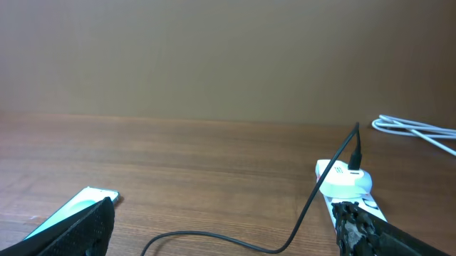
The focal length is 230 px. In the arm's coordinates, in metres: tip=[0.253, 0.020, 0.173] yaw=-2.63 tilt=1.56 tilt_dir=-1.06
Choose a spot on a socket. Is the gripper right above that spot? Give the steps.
Socket: pixel (345, 182)
Spot straight below the gripper: below the image
Offset right in the image ≈ 0.163 m
Offset up in the image ≈ 0.185 m
Image right, in the arm's axes = (cos(yaw), sin(yaw)) = (cos(-2.63), sin(-2.63)) = (-0.872, -0.490)
Image up, in the arm's axes = (-sin(yaw), cos(yaw)) = (0.490, -0.872)
Move = offset right × image right + offset up × image up = 0.163 × (-0.872, -0.490) + 0.185 × (0.490, -0.872) = (-0.051, -0.241) m
New position = tip + move = (0.253, 0.020) + (-0.051, -0.241) = (0.202, -0.221) m
Length of the move = √((-0.051)² + (-0.241)²) = 0.246 m
Lined up (within 0.02 m)? 0.246 ≥ 0.02, so no
